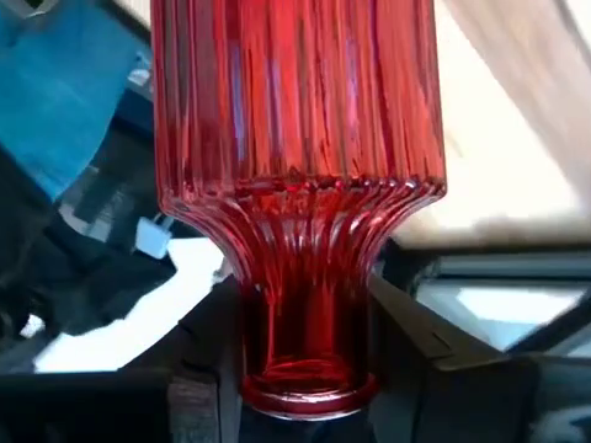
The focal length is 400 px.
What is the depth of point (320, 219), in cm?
8.0
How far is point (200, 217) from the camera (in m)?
0.085
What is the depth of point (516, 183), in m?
0.300
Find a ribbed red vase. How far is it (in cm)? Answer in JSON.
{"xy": [299, 149], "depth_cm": 7.6}
